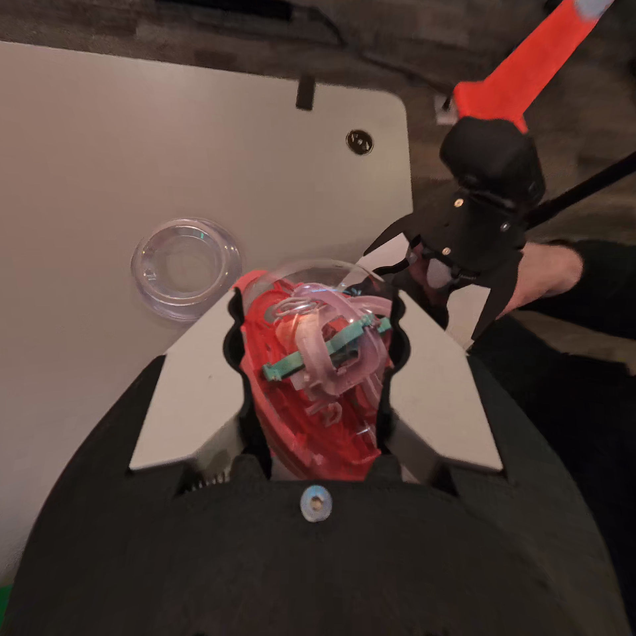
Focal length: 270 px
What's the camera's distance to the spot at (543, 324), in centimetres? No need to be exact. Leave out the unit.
114
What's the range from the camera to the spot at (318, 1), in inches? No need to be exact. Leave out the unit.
49
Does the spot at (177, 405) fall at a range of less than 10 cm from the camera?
Yes
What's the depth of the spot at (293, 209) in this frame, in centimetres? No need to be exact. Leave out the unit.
30
